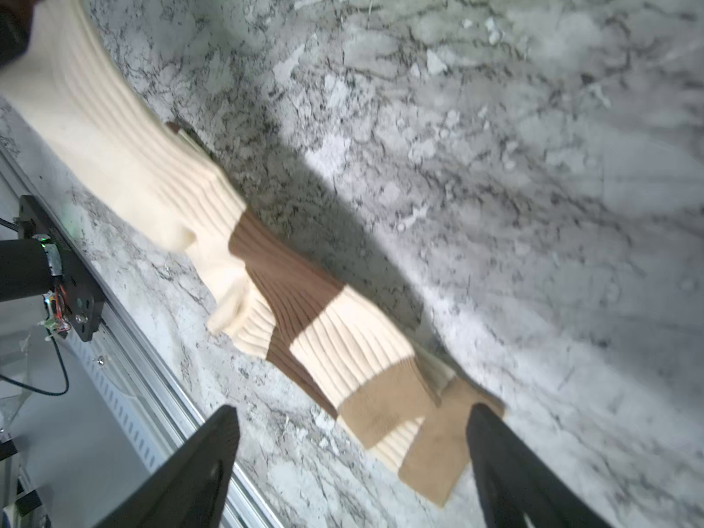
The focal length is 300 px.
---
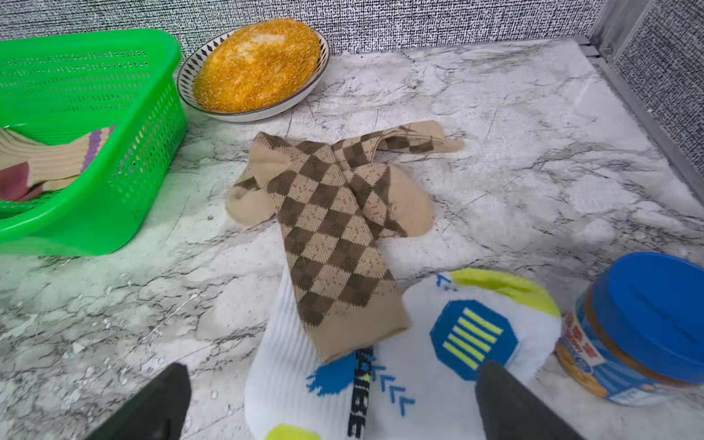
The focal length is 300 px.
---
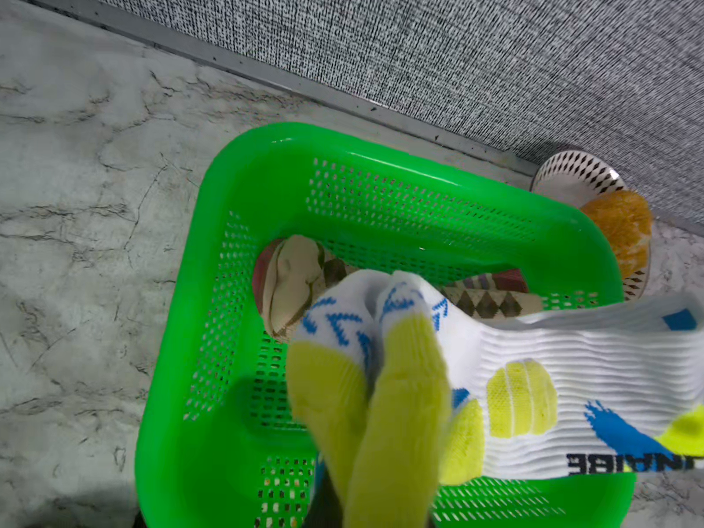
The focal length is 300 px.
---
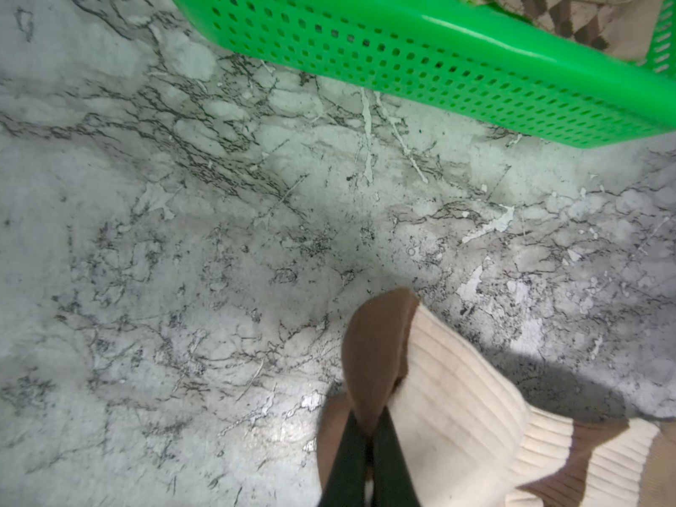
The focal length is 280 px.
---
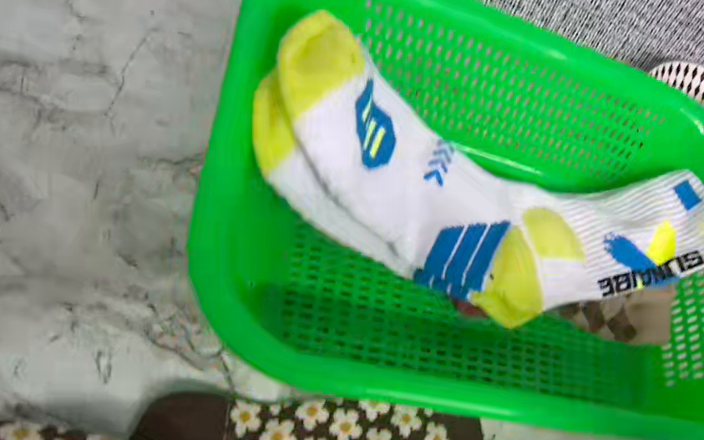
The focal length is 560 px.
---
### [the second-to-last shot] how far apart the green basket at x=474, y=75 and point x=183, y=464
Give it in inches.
9.7

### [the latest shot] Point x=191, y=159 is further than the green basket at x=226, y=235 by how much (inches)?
4.8

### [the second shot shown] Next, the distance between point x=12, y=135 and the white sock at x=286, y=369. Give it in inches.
18.3

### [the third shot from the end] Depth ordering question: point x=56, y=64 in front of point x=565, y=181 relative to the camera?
Yes.

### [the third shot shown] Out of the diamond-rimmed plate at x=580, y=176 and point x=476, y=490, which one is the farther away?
diamond-rimmed plate at x=580, y=176

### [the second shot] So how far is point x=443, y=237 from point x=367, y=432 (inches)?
6.4

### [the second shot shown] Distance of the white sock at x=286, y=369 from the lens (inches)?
8.6

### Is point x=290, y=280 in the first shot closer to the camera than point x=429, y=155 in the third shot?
Yes.

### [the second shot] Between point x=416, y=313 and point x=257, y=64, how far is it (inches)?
11.9

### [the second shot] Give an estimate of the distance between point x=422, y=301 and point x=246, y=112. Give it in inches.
10.5

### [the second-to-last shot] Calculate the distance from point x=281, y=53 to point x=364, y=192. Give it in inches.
3.3

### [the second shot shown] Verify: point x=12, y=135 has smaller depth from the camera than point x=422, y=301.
No.

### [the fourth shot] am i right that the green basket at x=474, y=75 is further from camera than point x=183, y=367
No.

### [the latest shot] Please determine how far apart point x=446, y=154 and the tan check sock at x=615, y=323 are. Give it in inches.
7.2

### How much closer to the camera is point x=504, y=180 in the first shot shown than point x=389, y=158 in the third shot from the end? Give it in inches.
3.8

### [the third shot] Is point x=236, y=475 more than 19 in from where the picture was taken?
No.

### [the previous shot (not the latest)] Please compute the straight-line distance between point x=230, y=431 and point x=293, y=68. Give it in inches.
8.1

